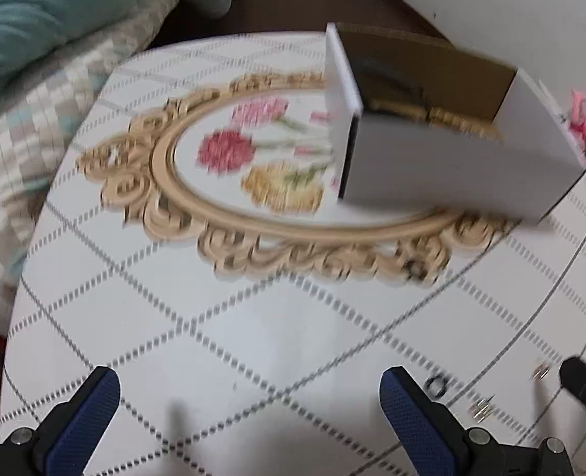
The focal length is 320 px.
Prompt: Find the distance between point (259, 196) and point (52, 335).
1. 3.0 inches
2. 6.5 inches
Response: 2

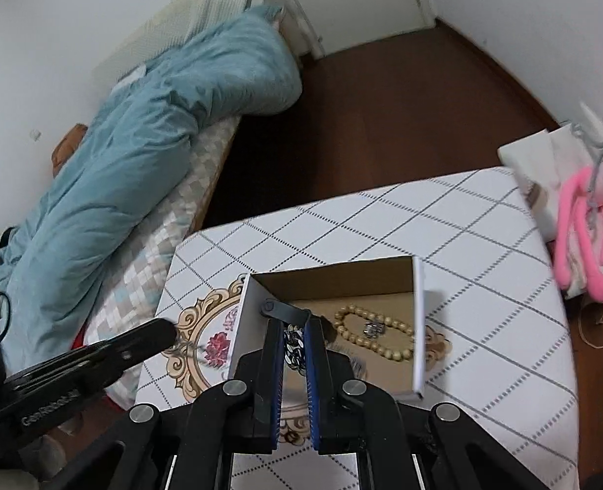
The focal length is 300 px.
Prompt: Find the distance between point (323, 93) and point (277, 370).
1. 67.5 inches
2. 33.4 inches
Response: 1

